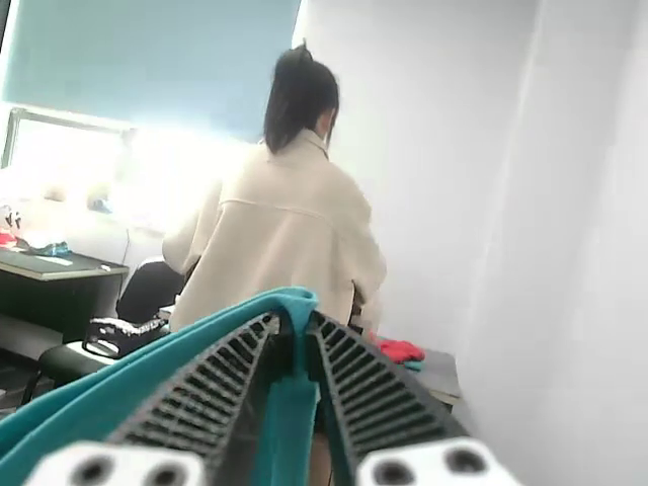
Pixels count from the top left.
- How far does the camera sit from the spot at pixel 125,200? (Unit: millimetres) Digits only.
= 2267
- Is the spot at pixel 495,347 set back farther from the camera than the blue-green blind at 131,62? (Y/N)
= N
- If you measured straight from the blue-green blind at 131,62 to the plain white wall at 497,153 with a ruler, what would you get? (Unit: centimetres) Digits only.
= 165.6
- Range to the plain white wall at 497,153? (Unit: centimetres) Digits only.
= 160.9
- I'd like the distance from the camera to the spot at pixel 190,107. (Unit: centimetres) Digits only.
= 204.9
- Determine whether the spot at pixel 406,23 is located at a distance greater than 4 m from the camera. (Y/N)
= N
